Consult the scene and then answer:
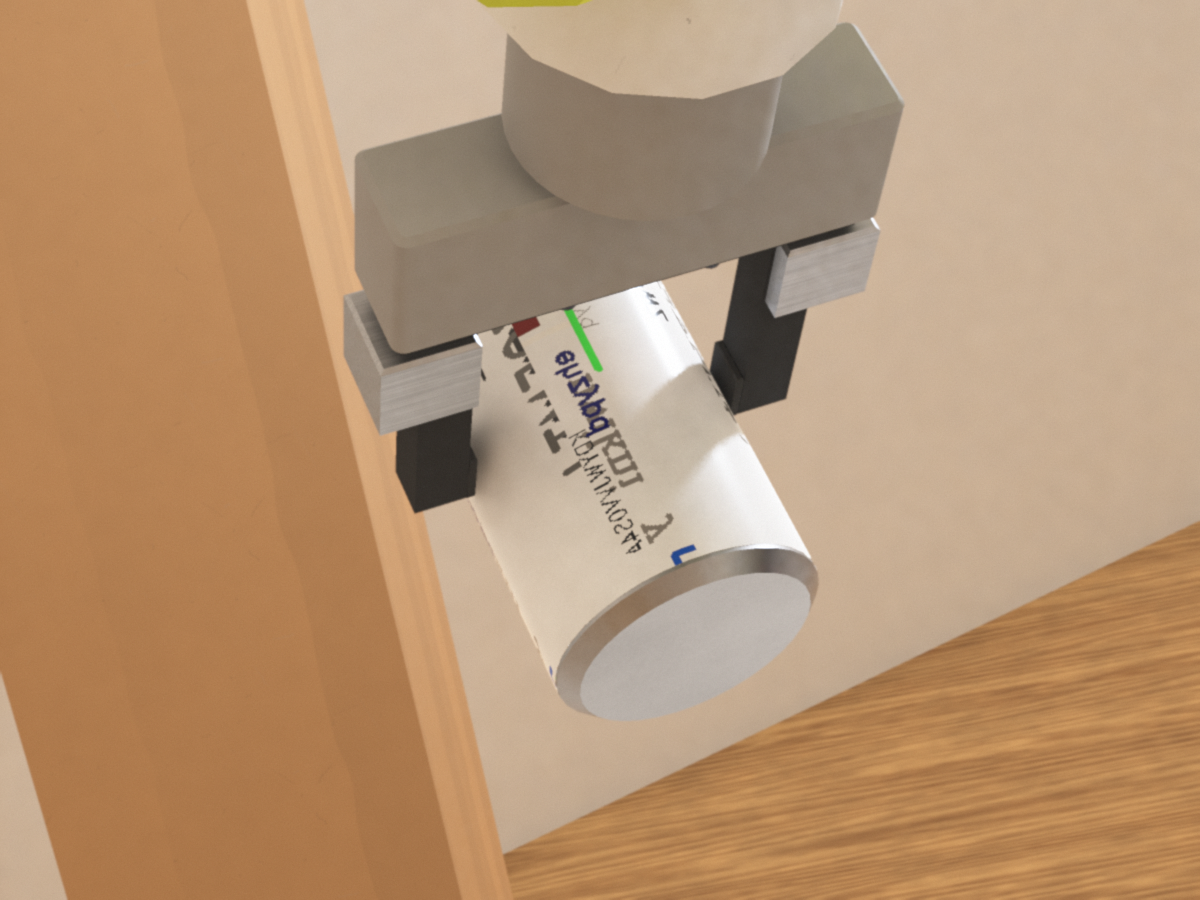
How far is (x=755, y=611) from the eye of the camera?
0.604 metres

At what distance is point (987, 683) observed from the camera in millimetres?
3266

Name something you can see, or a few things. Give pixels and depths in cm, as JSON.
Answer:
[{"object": "can", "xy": [631, 510], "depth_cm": 59.0}]

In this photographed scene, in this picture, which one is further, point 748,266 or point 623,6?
point 748,266

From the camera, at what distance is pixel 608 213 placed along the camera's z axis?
20.64 inches

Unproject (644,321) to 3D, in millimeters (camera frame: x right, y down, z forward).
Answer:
(10, -30, 623)

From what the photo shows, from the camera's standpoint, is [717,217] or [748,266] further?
[748,266]

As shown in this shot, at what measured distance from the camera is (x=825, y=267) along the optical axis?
59.4cm

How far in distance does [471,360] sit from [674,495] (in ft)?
0.192

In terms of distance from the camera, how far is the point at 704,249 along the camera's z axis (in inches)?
22.25

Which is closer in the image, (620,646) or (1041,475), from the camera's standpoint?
(620,646)

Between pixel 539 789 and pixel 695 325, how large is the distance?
1.885 feet

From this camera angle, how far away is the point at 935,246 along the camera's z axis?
129.47 inches

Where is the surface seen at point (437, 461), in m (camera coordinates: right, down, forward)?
(-0.037, 0.003, 0.604)

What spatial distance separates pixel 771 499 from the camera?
0.607 meters

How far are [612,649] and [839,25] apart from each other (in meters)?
0.146

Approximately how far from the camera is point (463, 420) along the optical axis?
594 mm

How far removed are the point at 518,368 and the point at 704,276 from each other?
2.503 meters
